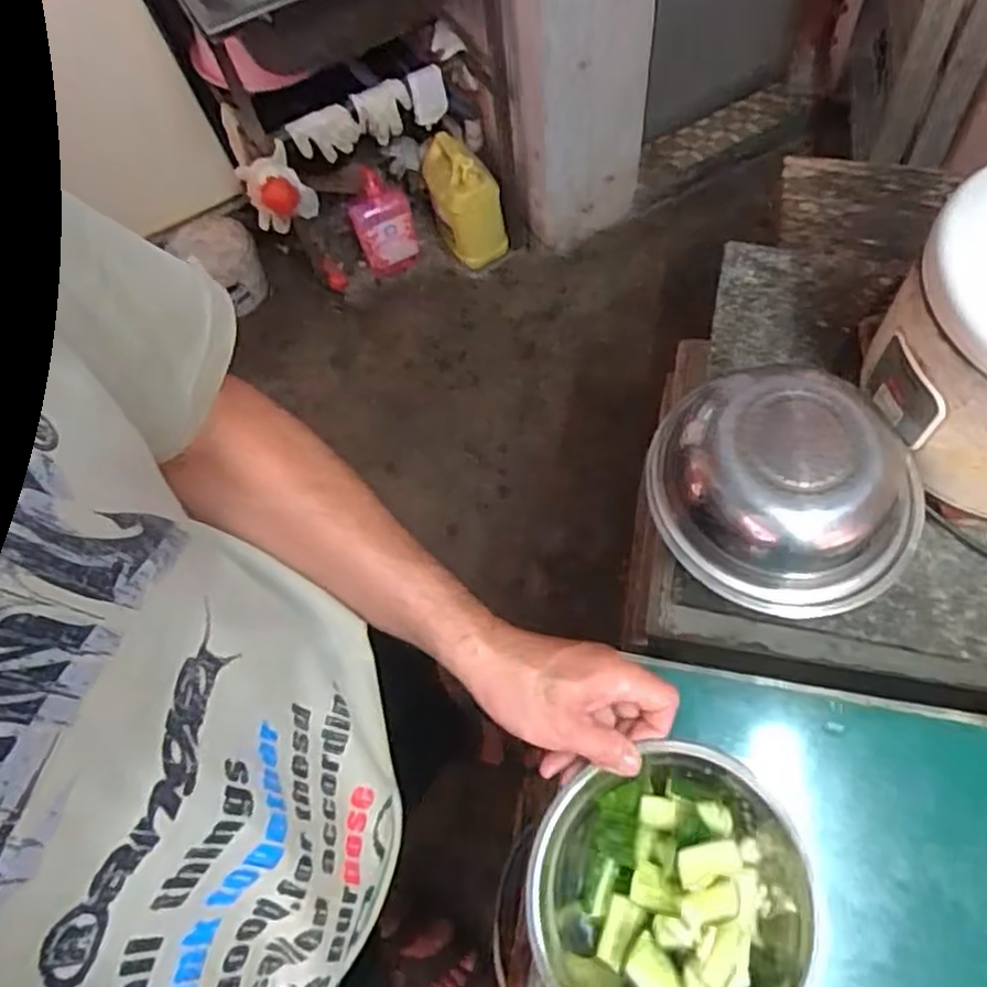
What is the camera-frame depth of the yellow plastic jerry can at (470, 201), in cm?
171.8
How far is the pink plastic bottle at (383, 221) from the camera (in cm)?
172.4
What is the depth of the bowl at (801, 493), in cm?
59.7
